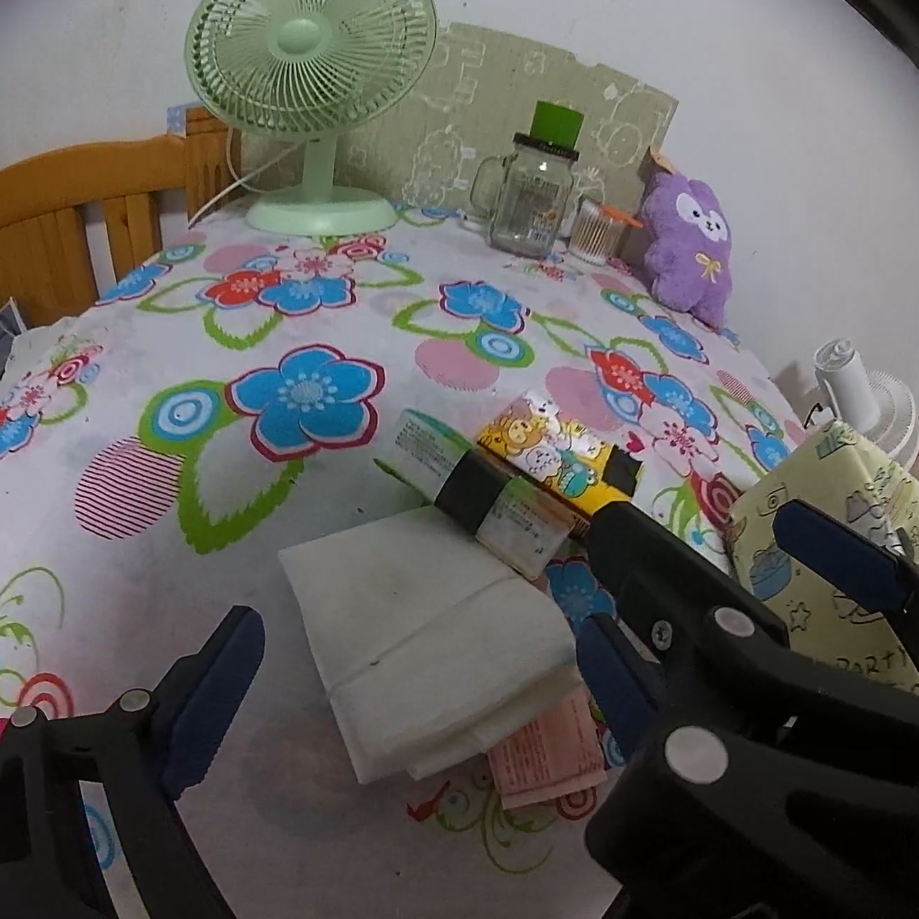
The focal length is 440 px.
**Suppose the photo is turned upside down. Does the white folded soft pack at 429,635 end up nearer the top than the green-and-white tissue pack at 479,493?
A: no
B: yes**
B: yes

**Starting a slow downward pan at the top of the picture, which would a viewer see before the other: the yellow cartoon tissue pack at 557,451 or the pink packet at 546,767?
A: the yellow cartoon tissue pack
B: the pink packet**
A: the yellow cartoon tissue pack

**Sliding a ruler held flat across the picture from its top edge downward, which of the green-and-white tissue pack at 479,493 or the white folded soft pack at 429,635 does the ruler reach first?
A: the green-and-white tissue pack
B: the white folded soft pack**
A: the green-and-white tissue pack

